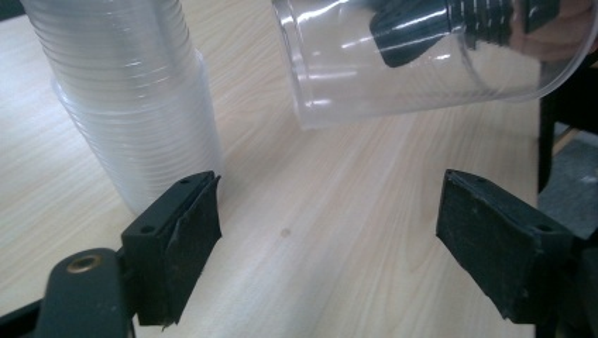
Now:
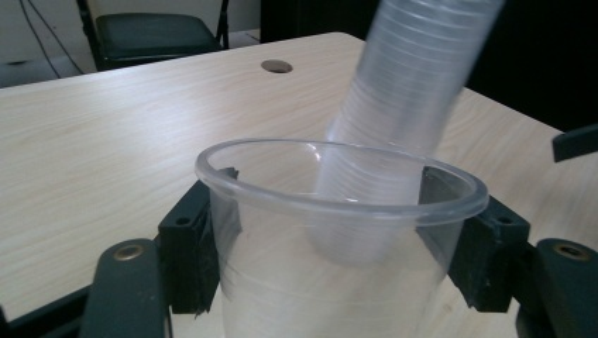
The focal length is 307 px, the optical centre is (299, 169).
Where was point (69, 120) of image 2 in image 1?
out of view
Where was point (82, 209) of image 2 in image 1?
out of view
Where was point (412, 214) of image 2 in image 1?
moved
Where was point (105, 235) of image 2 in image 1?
out of view
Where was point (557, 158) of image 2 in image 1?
moved
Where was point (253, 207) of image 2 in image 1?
moved
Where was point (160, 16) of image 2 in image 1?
out of view
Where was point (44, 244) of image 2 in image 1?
out of view
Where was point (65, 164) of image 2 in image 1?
out of view
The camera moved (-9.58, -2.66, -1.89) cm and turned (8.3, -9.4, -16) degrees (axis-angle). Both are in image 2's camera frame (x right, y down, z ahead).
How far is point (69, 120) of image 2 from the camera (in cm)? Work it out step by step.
Match in image 1: out of view, so can't triangulate
Estimated depth ≈ 30.6 cm
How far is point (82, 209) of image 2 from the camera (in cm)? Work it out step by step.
Match in image 1: out of view, so can't triangulate
Estimated depth ≈ 23.1 cm
